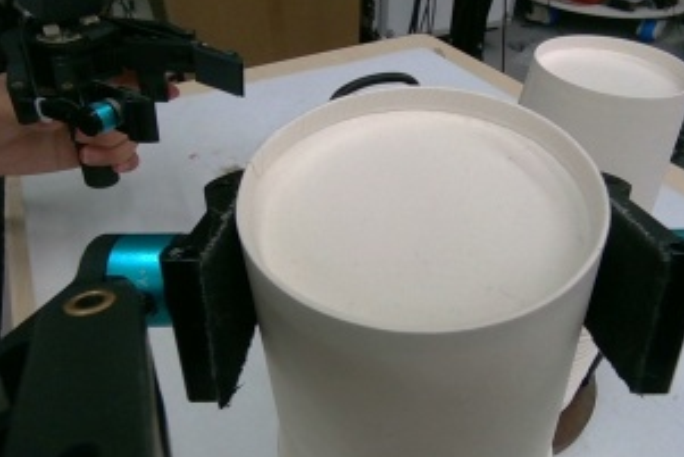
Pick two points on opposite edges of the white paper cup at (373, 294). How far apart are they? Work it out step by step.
Actual span ≈ 5.1 cm
Opposite edges: (253, 294), (589, 294)
Apparent span = 589 − 253 = 336 px
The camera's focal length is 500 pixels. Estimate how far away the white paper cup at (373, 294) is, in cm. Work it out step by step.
Distance = focal length × actual span / apparent span = 500 × 5.1 / 336 = 7.6 cm
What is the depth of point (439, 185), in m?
0.088
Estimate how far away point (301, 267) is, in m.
0.076
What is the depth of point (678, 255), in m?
0.072
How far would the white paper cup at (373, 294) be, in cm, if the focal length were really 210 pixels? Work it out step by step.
Distance = focal length × actual span / apparent span = 210 × 5.1 / 336 = 3.2 cm
